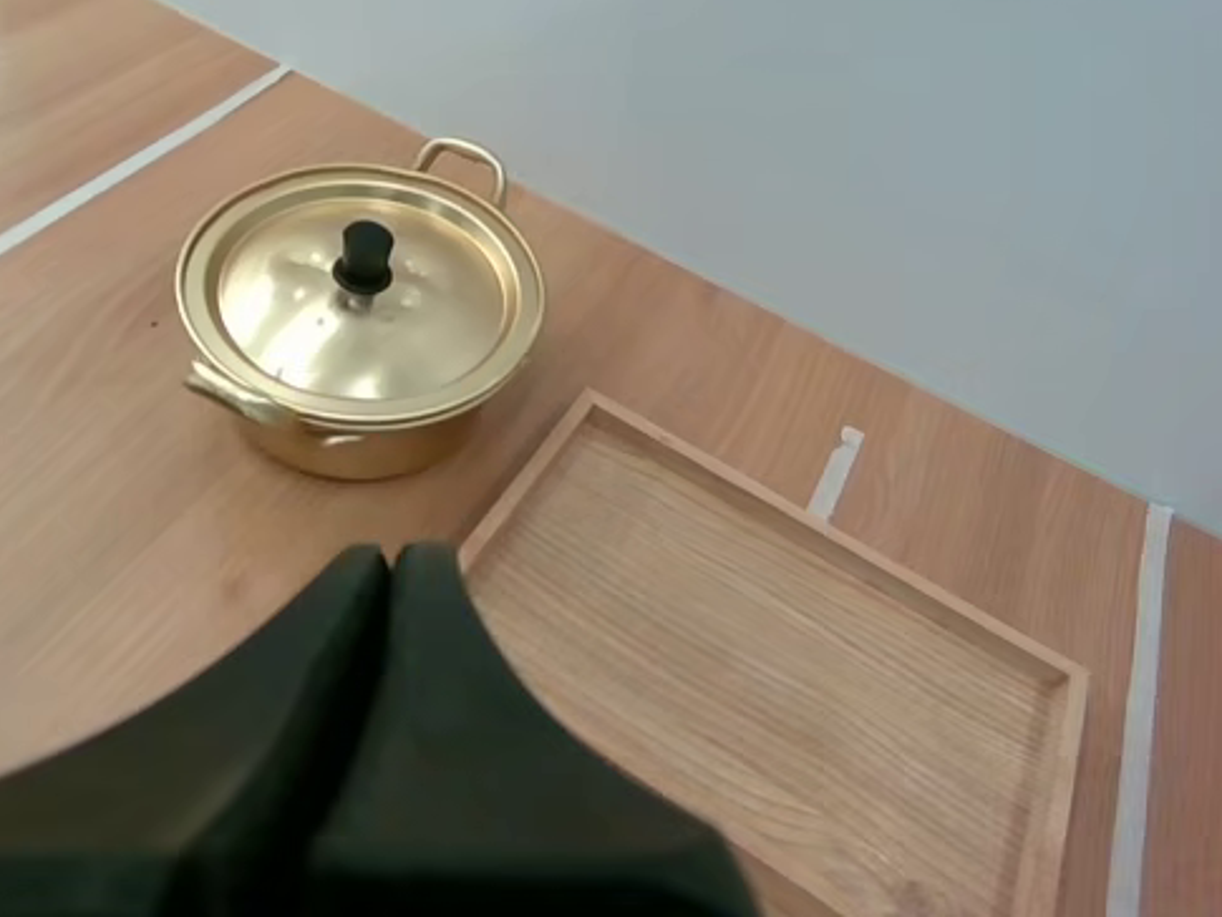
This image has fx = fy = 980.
<question>Tell me if the pot is wider than 10 cm.</question>
<answer>yep</answer>
<question>depth from camera for the pot</question>
<answer>42.7 cm</answer>
<question>Kindly provide the distance between the pot at (356, 341) and the wooden tray at (779, 643).</question>
<answer>22.9 cm</answer>
<question>Range to the wooden tray?</question>
<answer>43.0 cm</answer>
